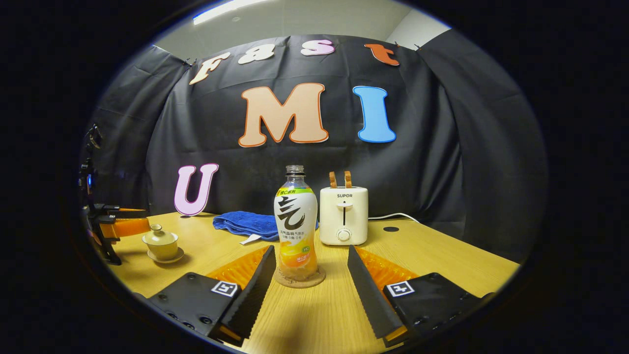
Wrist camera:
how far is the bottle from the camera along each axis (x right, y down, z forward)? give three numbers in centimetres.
(-2.5, 4.0, 20.0)
